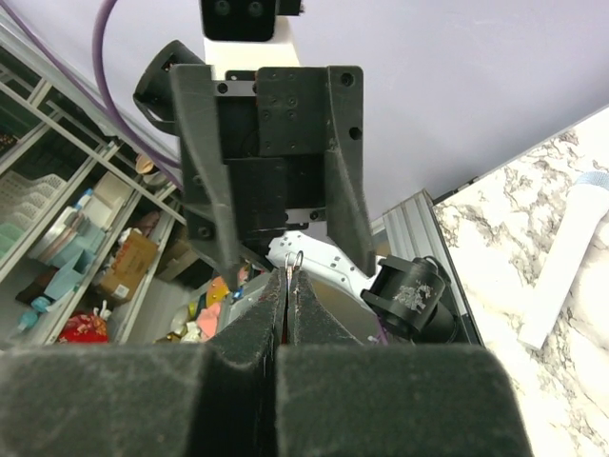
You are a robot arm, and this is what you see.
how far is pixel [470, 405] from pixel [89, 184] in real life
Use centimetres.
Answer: 273.1
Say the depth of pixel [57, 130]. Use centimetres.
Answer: 213.2
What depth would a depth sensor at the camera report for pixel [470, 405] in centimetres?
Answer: 3.1
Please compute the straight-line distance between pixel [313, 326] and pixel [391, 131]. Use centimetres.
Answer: 59.1
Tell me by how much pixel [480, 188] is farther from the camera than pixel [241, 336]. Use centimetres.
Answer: 54.1
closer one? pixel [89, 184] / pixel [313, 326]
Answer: pixel [313, 326]
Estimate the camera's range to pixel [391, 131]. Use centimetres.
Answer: 63.3
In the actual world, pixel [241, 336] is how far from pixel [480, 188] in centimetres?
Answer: 62.8
